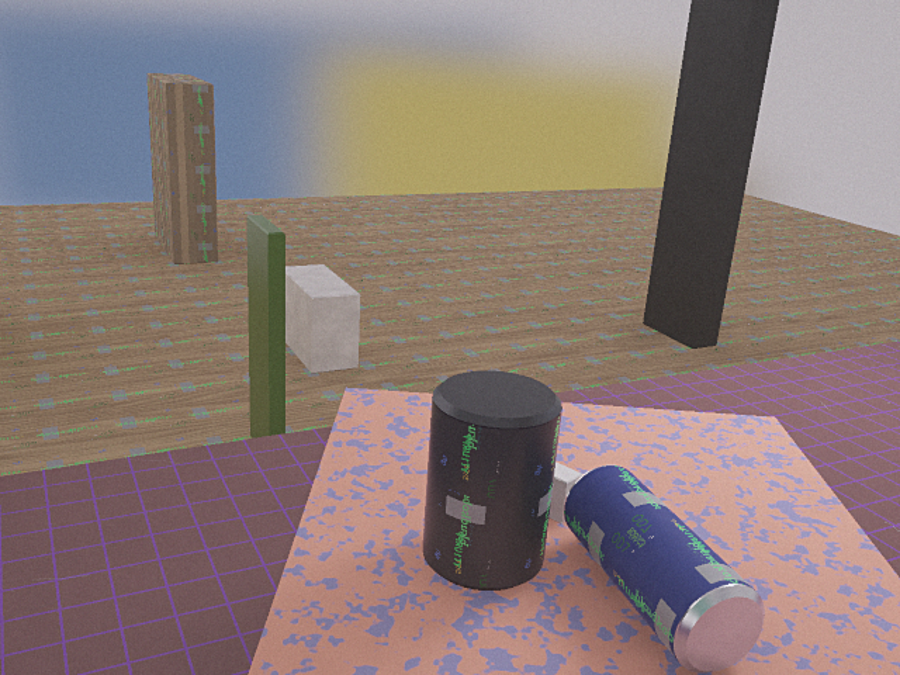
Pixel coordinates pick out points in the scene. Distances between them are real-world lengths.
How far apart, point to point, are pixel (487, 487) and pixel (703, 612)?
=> about 12.6 cm
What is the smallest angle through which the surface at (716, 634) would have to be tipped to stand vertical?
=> about 0°
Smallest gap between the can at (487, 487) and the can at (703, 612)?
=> about 1.6 cm
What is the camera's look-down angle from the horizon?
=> about 20°
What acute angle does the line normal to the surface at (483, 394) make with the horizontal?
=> about 90°
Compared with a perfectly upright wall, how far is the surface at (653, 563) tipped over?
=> about 42°
